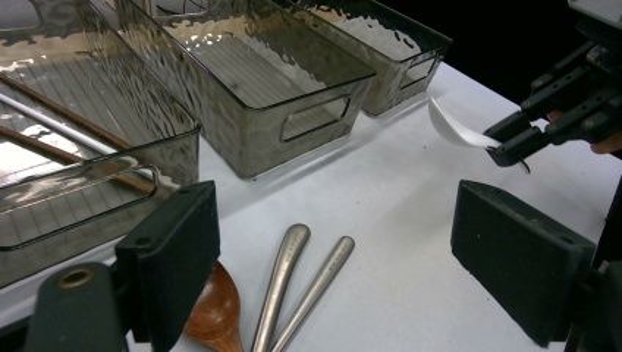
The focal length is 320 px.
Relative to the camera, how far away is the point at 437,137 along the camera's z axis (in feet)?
1.317

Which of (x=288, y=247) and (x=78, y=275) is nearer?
(x=78, y=275)

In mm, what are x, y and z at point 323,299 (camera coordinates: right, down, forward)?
(9, 87, 223)

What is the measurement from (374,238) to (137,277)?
0.750ft

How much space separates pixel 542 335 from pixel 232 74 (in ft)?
1.279

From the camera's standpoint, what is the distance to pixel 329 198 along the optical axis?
290mm

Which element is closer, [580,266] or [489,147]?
[580,266]

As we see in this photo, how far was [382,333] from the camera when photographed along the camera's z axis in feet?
0.709

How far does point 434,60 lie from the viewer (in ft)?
1.393

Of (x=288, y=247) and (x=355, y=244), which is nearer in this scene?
(x=288, y=247)

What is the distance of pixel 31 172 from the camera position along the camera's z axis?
0.236 metres

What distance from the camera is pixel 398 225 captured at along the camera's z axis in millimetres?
287

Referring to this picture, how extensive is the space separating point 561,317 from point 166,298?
0.080 meters

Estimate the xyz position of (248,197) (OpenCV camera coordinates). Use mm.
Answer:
(-53, 18, 270)

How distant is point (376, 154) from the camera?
0.349 m

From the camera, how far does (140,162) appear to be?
0.185 metres

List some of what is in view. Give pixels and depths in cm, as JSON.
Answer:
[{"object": "brown wooden spoon", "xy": [216, 311], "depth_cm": 18.7}]

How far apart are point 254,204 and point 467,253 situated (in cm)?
19.9
